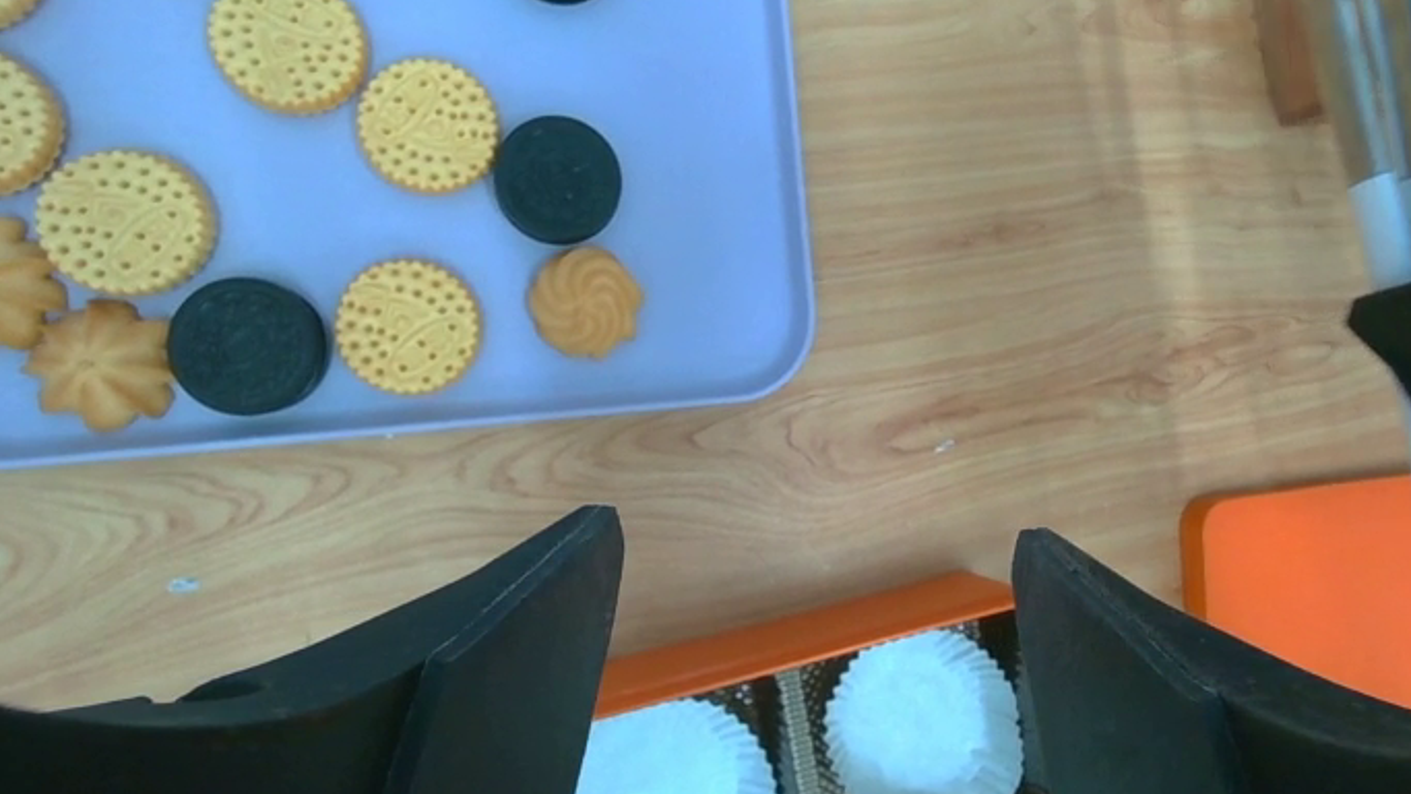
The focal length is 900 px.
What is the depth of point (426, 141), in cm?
31.7
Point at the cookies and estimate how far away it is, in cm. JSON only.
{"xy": [422, 125], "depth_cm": 31.6}
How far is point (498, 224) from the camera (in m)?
0.33
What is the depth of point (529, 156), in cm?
32.5
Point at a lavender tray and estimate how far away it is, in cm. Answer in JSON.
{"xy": [691, 106], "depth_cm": 35.6}
